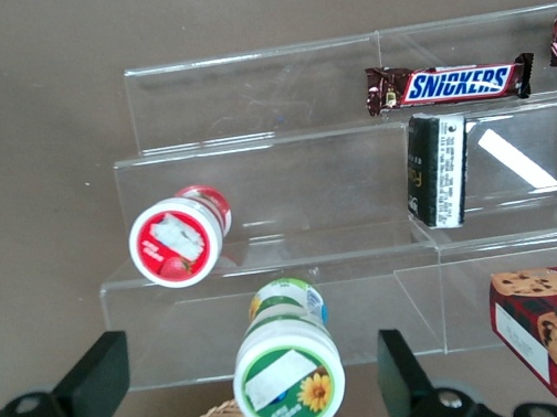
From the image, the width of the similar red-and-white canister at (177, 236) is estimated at 0.05 metres.
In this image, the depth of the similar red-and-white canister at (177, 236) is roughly 0.26 metres.
